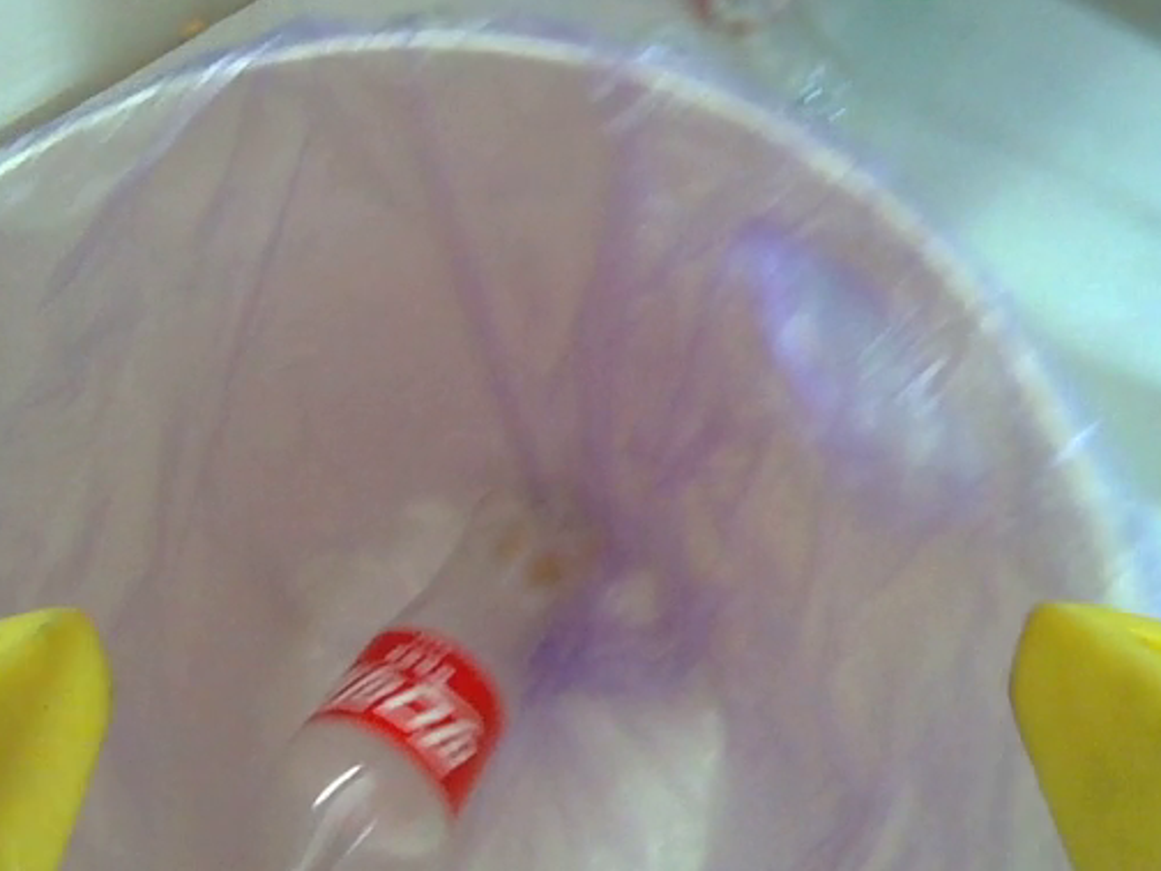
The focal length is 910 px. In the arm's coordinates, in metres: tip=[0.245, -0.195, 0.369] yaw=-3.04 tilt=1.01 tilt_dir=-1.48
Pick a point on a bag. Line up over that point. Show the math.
Bag: pixel (795, 344)
Spot straight below the gripper: (555, 826)
Error right in the picture ≈ 0.061 m
Error up in the picture ≈ 0.093 m
Picture right, in the arm's axes = (cos(yaw), sin(yaw)) = (cos(-3.04), sin(-3.04)) = (-0.995, -0.101)
Picture up, in the arm's axes = (-sin(yaw), cos(yaw)) = (0.101, -0.995)
Move = error right × picture right + error up × picture up = 0.061 × (-0.995, -0.101) + 0.093 × (0.101, -0.995) = (-0.051, -0.099) m
Target = tip + move = (0.245, -0.195) + (-0.051, -0.099) = (0.194, -0.294) m
Length of the move = √((-0.051)² + (-0.099)²) = 0.111 m
Lined up before the move (within 0.02 m)? 0.111 ≥ 0.02, so no
